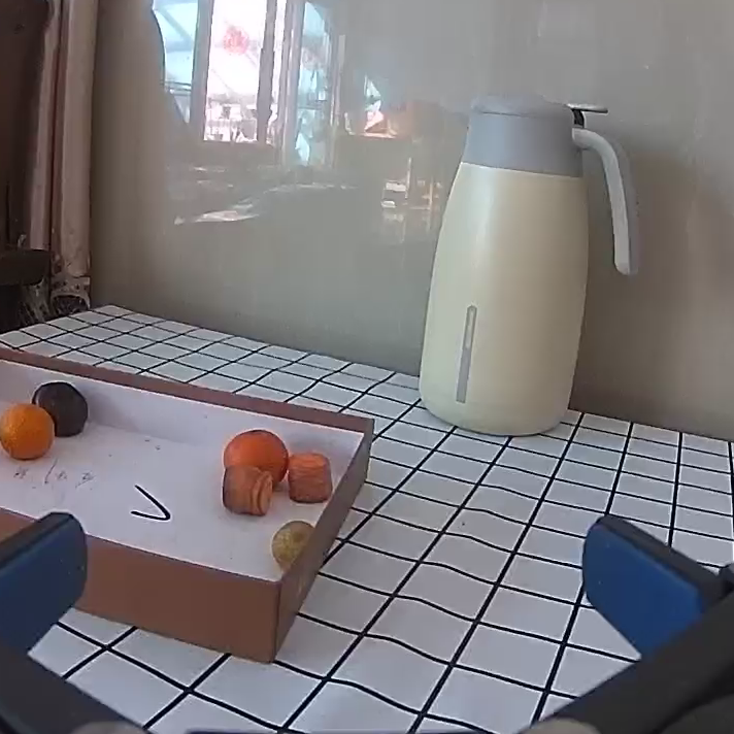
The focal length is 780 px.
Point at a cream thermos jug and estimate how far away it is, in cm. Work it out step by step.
Position in the image: (507, 279)
Endpoints: (499, 433), (568, 106)
Size in the image = sqrt((568 - 499)^2 + (433 - 106)^2) = 334 px
Real size: about 27.1 cm
Depth = focal length * real size / size in the image = 780 * 27.1 / 334 = 63.3 cm
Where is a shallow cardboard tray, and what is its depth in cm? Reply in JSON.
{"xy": [187, 568], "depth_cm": 33.0}
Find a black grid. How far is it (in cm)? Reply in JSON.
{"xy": [444, 610], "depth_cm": 38.8}
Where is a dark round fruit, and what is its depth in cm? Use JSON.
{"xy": [66, 405], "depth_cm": 53.9}
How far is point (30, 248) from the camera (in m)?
0.927
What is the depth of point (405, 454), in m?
0.582
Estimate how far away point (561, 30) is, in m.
0.671
